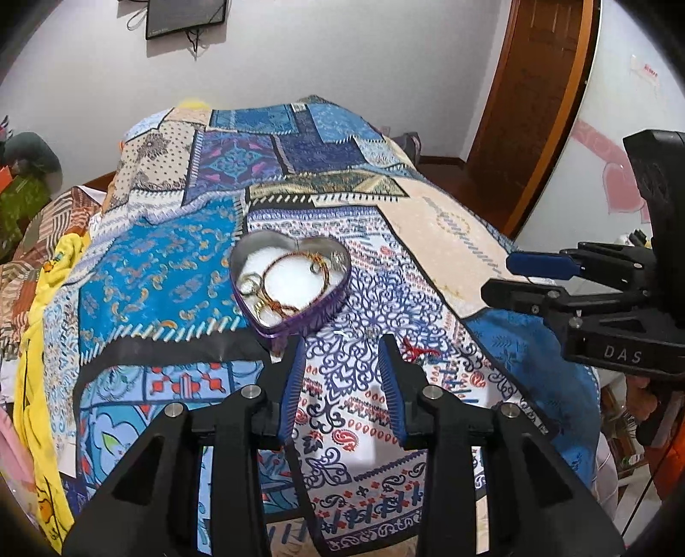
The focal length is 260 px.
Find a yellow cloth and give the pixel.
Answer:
[38,325]

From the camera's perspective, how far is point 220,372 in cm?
16.2

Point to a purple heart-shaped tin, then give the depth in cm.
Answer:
(338, 295), 19.8 cm

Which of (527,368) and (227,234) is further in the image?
(227,234)

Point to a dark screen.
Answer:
(186, 16)

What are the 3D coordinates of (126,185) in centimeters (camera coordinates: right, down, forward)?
(-45.9, -19.2, 39.0)

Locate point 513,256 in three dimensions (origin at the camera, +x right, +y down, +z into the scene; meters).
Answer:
(0.123, -0.014, 0.162)

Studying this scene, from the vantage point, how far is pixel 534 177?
89.3cm

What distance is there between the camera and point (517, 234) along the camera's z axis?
1.108 m

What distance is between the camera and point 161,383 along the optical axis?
138 millimetres

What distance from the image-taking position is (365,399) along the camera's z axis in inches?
6.36

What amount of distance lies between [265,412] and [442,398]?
2.18 inches

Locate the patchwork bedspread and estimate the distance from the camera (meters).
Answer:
(162, 274), 0.212 meters

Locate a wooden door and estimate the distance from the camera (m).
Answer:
[539,107], 1.084 m

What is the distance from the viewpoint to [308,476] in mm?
125

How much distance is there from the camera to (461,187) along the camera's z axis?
1.776 meters

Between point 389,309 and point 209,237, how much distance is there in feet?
0.705

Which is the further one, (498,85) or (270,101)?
(498,85)

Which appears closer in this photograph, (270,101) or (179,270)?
(179,270)

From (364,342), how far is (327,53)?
1517mm

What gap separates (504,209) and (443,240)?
1.706 m

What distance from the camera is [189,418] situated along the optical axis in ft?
0.208
